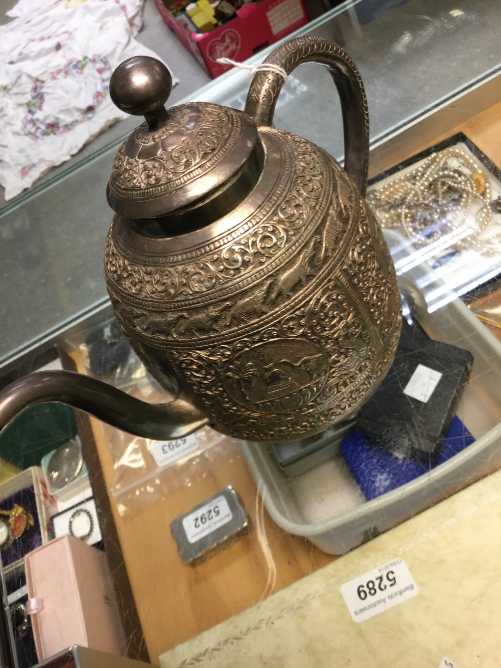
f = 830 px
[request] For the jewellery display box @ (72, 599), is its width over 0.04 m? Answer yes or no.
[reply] Yes
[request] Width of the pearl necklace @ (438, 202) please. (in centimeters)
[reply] 10.2
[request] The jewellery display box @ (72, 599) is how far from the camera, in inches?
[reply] 21.1
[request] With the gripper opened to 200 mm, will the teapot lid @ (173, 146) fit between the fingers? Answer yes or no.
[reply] Yes
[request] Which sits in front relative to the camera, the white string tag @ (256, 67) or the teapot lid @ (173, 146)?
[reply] teapot lid
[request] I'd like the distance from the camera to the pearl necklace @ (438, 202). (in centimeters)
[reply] 70.5
